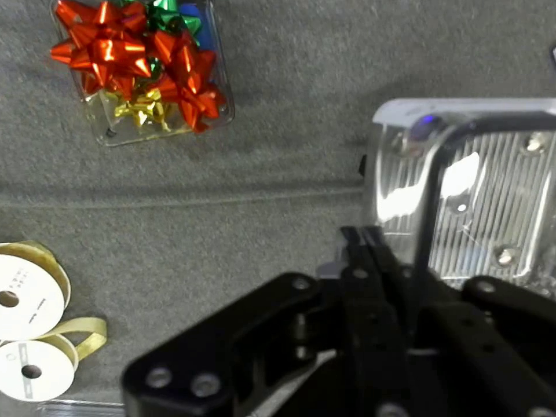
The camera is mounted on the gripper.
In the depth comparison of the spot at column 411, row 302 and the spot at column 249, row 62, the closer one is the spot at column 411, row 302.
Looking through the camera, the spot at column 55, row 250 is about 16.4 inches away.
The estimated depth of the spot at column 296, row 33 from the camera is 14.3 inches.
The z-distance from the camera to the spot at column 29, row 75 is 13.9 inches.
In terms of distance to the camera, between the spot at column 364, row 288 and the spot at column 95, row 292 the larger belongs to the spot at column 95, row 292.
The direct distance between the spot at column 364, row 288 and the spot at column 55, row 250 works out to 15.0 inches.
